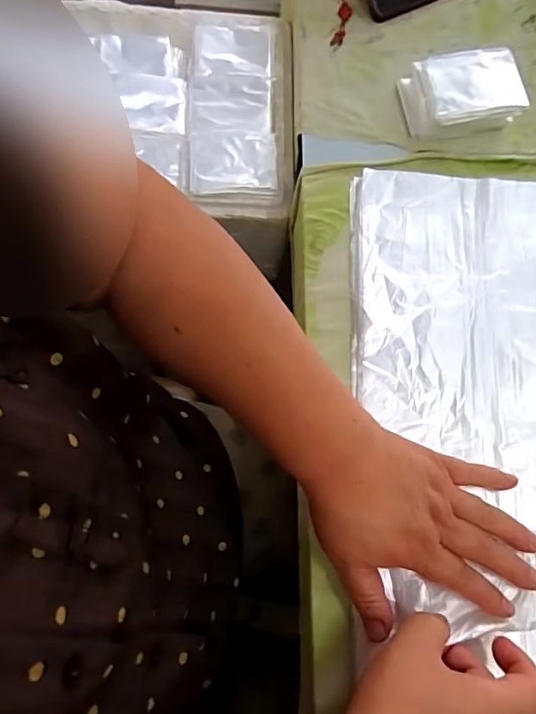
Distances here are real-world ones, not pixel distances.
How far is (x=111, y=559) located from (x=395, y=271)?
1.036ft

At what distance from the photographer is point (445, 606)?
1.145ft

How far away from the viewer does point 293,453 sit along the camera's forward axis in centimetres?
33.4

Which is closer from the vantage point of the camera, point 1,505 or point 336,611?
point 1,505

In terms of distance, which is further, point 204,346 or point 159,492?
point 159,492

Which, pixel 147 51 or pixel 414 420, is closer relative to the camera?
pixel 414 420

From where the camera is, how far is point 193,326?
31.6 cm

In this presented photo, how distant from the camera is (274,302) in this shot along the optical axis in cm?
33.4

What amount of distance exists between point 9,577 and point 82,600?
0.159 ft

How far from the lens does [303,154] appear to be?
0.498 meters

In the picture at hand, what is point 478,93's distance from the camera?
47.4cm

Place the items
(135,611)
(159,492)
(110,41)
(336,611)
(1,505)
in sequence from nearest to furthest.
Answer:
1. (1,505)
2. (135,611)
3. (336,611)
4. (159,492)
5. (110,41)

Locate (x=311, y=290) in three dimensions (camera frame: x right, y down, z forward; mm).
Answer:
(37, -56, 445)

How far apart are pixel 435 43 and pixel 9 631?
1.998ft

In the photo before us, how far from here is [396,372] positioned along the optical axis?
0.413 m

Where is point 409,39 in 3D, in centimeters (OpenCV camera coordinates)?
(14.3, -32.0, 54.3)

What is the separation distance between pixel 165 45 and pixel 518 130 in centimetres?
38.7

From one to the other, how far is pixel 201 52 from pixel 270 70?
0.076 meters

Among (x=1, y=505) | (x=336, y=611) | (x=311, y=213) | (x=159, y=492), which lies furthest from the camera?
(x=311, y=213)

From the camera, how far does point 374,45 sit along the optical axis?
0.540 m

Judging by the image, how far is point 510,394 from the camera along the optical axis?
408 millimetres

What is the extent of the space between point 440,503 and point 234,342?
180mm

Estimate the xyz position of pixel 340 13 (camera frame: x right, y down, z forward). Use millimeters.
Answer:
(74, -348, 547)
